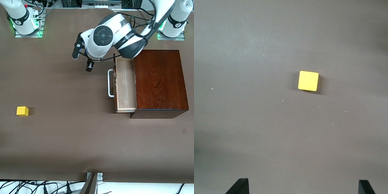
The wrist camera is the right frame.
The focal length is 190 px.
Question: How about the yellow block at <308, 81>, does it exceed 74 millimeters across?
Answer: No

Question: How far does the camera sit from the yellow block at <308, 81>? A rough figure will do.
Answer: About 51 centimeters

